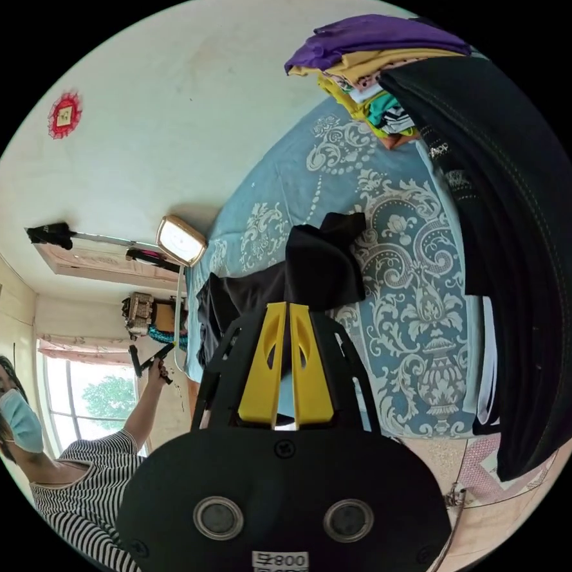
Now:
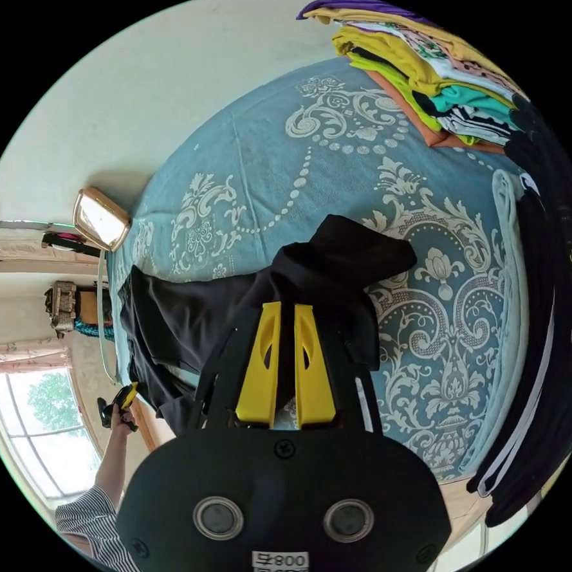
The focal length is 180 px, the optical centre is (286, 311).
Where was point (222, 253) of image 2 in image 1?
[274, 252]
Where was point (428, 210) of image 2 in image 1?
[387, 193]
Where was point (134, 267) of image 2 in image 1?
[212, 274]
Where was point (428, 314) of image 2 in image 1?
[394, 257]
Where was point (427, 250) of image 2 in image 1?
[388, 217]
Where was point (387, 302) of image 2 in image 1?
[366, 255]
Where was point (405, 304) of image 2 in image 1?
[377, 254]
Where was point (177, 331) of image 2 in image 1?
[240, 306]
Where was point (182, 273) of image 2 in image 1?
[248, 270]
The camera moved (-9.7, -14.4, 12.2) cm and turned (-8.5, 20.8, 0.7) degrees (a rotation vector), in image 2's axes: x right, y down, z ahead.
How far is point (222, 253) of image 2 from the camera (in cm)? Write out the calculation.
Match in image 1: (274, 252)
Lens distortion: small
With the camera's turn undone = (274, 252) rotated by (8.5, -20.8, -0.7) degrees = (199, 213)
Disparity in y = 213 − 253 = -40 px
Pixels from centre = 213 − 311 = -98 px
Depth = (focal length × move down − pixels from centre × move ahead) ÷ disparity = (180 × (-14.4) − (-98) × 12.2) ÷ (-40) = (-2592 − (-1195.6)) ÷ (-40) = -1396.4 ÷ (-40) = 34.9 cm
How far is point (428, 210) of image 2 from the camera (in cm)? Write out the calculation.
Match in image 1: (387, 193)
Lens distortion: too large to triangulate
Estimated depth ≈ 17.4 cm
